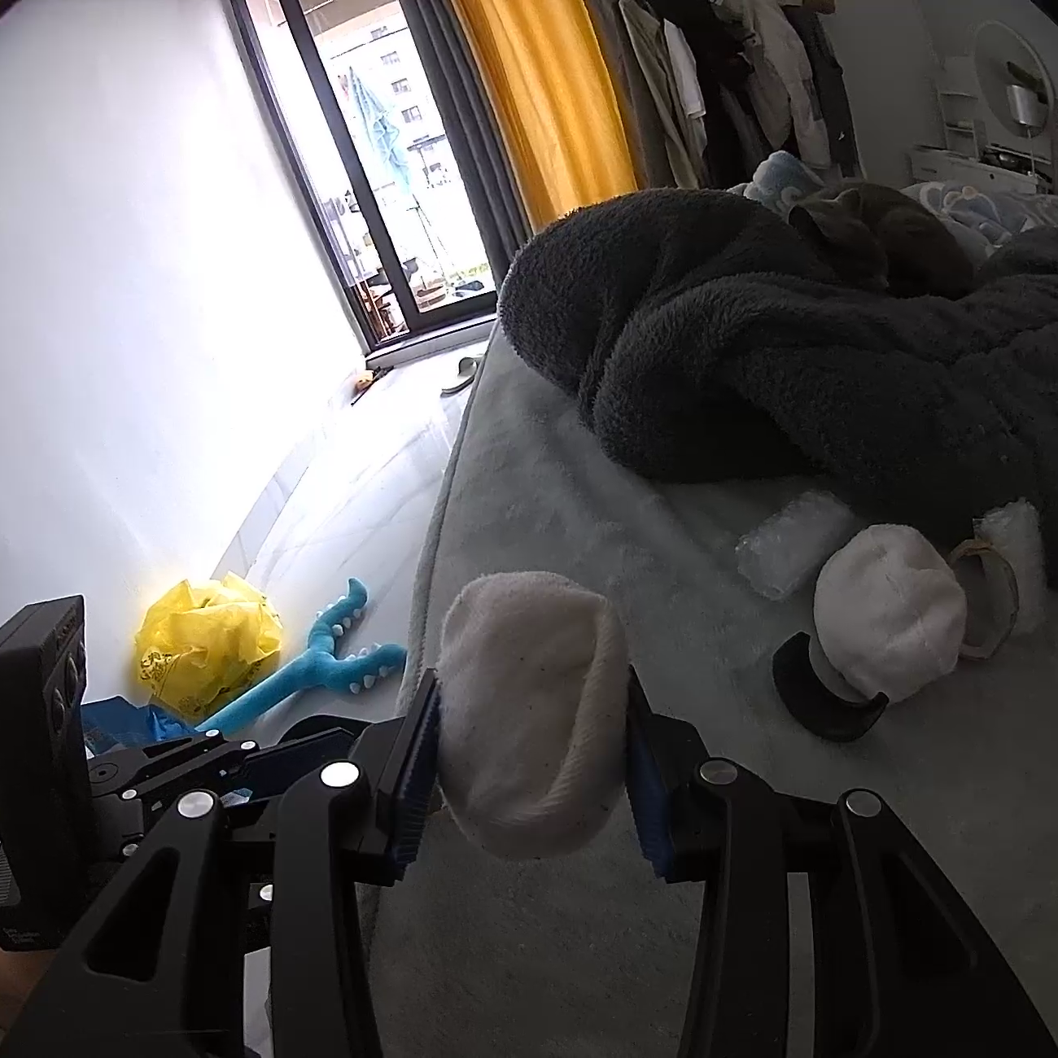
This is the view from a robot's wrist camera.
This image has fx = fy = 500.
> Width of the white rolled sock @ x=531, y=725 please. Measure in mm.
My estimate is 37 mm.
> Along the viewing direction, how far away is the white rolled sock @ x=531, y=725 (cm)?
Roughly 9.0 cm.
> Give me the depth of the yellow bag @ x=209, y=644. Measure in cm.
I'd say 83.5 cm.
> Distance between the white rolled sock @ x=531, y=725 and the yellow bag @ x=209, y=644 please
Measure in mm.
Straight line: 990 mm.
